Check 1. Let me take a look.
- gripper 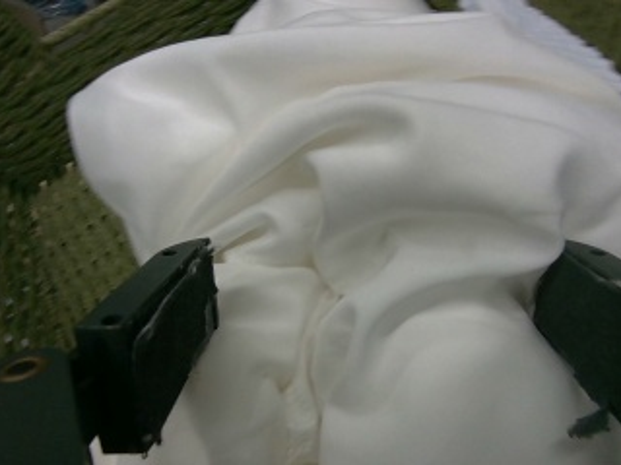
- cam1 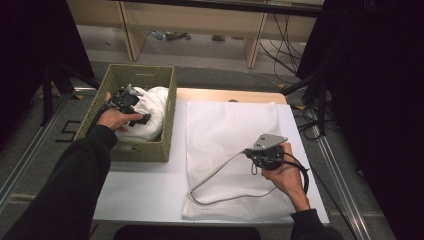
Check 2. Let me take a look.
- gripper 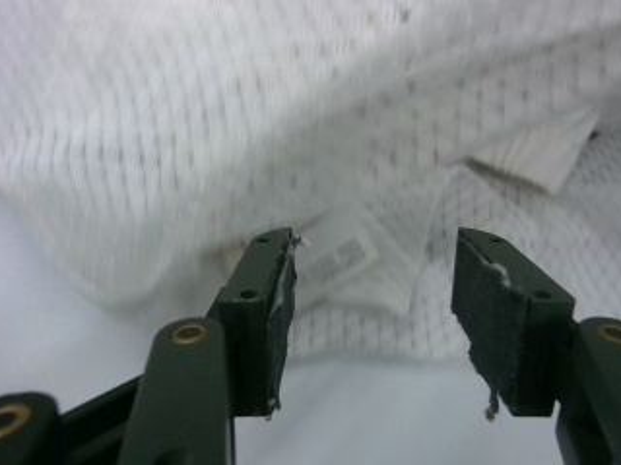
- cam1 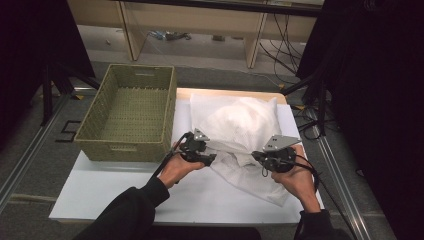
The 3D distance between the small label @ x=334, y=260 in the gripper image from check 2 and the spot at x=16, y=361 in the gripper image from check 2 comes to 4.7 inches.
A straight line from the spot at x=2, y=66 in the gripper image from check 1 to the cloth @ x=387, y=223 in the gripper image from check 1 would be 10.0 inches long.
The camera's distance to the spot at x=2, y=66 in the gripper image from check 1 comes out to 9.4 inches.
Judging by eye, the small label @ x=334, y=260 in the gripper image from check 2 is 6.4 inches from the camera.
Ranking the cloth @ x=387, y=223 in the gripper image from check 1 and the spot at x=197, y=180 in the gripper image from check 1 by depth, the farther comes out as the spot at x=197, y=180 in the gripper image from check 1.
